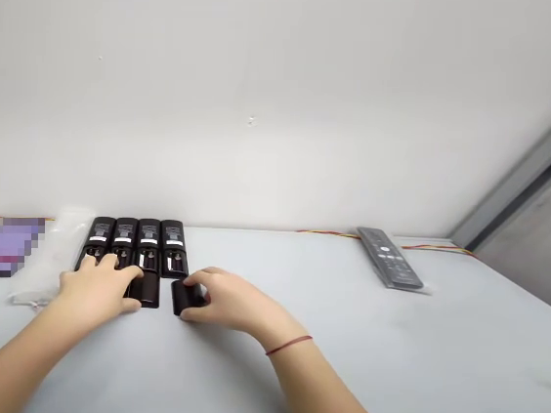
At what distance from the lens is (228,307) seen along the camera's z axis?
13.56 inches

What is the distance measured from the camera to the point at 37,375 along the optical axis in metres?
0.220

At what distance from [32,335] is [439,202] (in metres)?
0.710

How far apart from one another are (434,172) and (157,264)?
53.3cm

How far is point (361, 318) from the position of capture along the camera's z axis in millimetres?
535

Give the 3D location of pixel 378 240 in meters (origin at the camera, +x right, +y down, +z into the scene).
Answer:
(0.160, 0.074, 0.675)

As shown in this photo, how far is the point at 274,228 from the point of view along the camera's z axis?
2.180ft

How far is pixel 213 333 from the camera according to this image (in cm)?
38.9

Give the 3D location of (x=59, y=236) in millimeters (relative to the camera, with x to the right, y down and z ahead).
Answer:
(-339, 73, 432)

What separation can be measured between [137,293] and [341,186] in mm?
448

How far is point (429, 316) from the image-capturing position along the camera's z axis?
554 millimetres

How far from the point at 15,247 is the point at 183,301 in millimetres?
281

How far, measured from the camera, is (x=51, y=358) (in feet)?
0.748

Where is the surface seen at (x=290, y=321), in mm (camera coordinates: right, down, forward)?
(9, 145, 345)

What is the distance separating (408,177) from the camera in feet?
2.279

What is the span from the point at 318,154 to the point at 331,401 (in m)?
0.461

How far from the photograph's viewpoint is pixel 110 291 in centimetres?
29.6
